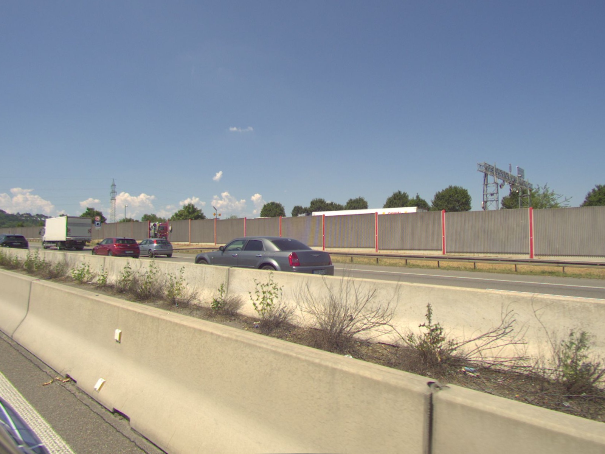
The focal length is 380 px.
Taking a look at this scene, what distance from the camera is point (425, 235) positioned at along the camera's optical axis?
99.6 ft

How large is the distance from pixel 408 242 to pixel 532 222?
9.09 meters

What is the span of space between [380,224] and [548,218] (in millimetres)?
12520

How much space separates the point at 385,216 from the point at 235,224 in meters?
20.5

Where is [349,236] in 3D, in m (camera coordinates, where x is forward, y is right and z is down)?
(35.14, 4.39, 0.88)

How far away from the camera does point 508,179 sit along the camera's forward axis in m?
31.0

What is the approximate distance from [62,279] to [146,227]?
5194cm

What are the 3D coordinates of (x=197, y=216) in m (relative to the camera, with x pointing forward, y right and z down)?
(76.88, -21.42, -2.09)

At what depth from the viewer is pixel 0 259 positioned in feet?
59.8

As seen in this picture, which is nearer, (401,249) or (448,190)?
(401,249)

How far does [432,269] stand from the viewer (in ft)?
69.5

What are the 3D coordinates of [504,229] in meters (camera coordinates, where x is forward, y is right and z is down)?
(26.52, 14.27, 0.17)

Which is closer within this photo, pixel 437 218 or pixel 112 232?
pixel 437 218

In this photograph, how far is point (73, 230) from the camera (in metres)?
40.4

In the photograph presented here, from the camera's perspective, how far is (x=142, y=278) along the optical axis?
31.0 feet

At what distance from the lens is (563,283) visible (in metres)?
14.0

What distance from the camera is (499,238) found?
26.7 m

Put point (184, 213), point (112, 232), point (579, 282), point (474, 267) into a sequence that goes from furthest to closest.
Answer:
point (184, 213), point (112, 232), point (474, 267), point (579, 282)

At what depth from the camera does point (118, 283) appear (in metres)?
10.2

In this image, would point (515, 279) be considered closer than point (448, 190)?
Yes

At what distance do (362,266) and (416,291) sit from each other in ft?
7.15

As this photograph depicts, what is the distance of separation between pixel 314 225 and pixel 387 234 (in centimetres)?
820

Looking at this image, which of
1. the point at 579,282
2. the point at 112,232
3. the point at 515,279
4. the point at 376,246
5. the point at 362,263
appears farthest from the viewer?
the point at 112,232
